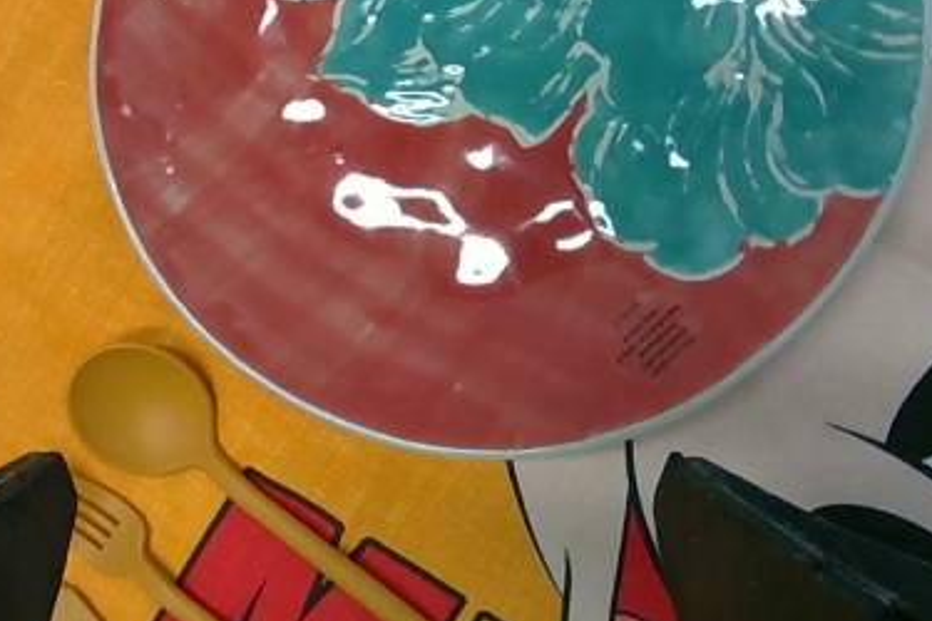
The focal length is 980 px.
[request] Within 3 cm, is the end effector aimed at the plate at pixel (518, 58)? Reply YES or NO.
[reply] NO
[request] How far must you still advance to be level with the plate, in centimetres?
[reply] 15.1 cm from the fingertips.
